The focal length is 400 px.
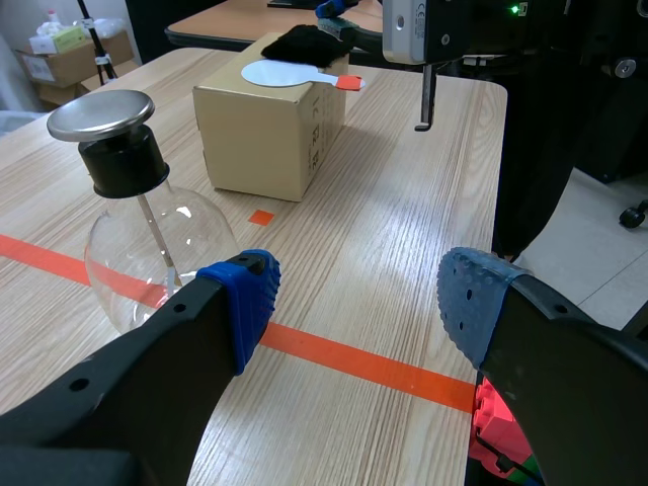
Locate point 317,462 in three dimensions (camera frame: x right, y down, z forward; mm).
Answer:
(-6, 119, 222)

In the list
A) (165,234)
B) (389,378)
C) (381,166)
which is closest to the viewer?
(165,234)

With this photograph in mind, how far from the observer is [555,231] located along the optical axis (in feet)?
4.502

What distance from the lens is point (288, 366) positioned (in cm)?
26.4

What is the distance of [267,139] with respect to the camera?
1.161 feet

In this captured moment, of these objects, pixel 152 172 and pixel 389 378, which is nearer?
pixel 152 172

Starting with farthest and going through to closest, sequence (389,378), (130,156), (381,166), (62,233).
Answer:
(381,166), (62,233), (389,378), (130,156)

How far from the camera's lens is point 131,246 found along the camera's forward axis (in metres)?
0.215

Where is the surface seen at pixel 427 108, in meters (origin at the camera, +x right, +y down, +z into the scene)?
(0.069, -0.097, 0.272)

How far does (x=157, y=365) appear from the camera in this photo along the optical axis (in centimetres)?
7.9

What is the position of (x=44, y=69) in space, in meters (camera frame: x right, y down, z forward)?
(-1.306, -0.834, 1.814)

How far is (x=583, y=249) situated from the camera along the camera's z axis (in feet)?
4.288

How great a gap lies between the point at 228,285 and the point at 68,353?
0.231 m

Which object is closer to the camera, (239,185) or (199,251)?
(199,251)

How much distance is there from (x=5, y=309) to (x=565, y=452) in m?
0.360

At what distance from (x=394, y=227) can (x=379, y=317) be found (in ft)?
0.335

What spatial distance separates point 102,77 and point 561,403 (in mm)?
2396

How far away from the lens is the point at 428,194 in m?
0.397

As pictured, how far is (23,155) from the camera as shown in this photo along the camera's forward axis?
0.449 meters

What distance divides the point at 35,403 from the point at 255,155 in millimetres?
326

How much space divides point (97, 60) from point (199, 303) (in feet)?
7.172

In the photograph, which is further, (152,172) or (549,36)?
(549,36)

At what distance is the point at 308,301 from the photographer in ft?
0.993
